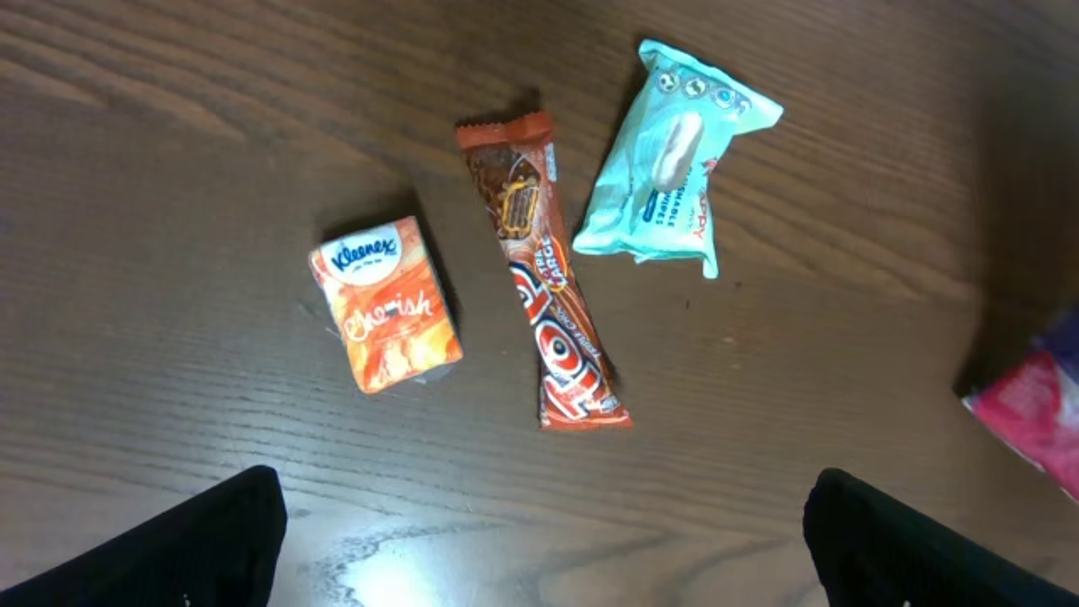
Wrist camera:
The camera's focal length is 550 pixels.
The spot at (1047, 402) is 6 cm above the table.
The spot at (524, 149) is 3 cm above the table.
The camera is 30 cm above the table.
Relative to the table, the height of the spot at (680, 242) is 4 cm.
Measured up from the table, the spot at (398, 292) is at 3 cm.
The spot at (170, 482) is 0 cm above the table.
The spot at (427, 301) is 3 cm above the table.
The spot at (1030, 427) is 5 cm above the table.
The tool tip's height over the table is 21 cm.
